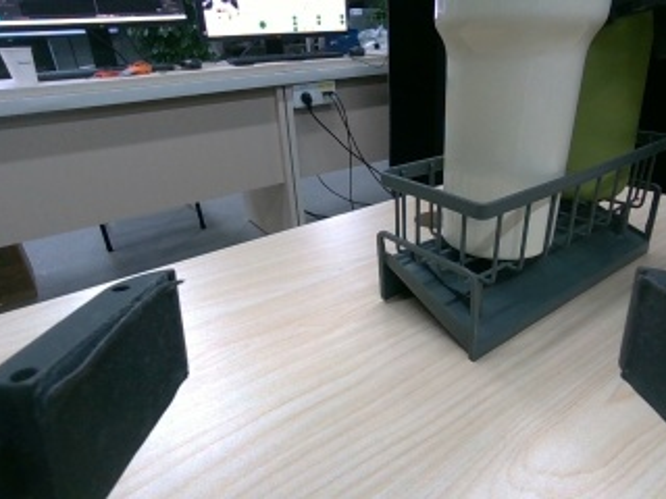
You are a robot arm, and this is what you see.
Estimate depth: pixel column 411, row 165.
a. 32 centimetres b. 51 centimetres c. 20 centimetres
a. 32 centimetres
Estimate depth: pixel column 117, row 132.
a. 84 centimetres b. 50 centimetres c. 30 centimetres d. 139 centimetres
d. 139 centimetres
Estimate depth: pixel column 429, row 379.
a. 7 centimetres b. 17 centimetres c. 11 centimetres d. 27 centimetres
d. 27 centimetres
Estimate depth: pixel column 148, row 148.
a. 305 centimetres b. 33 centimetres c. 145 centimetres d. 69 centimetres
c. 145 centimetres
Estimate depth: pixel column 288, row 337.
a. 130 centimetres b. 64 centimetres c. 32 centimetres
c. 32 centimetres
